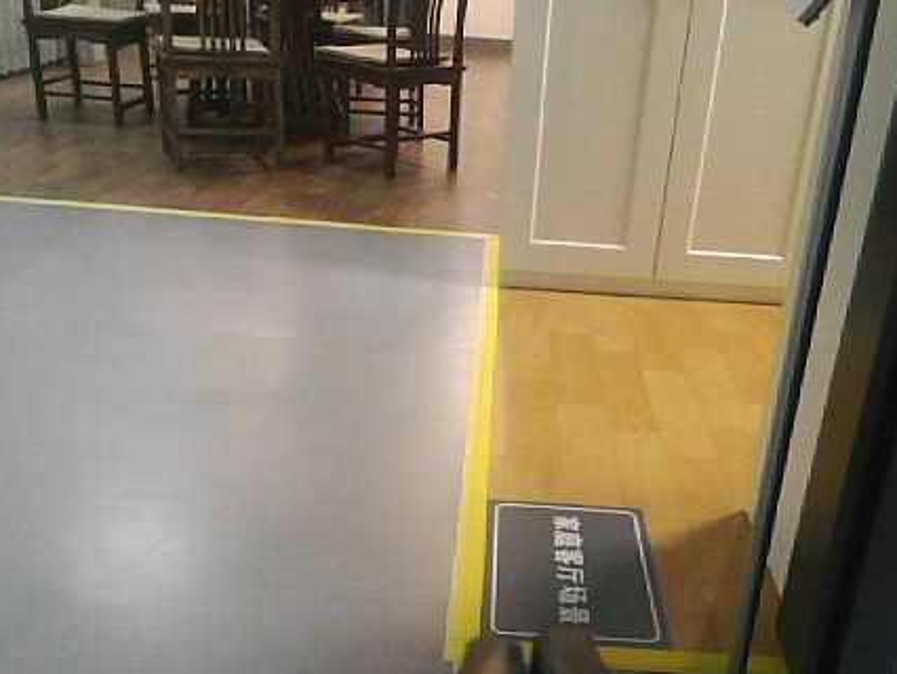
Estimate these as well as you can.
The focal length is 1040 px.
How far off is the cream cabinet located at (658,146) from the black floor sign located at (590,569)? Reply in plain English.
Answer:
Around 1790mm.
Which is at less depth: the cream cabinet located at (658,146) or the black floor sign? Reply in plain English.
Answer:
It looks like the black floor sign is nearer.
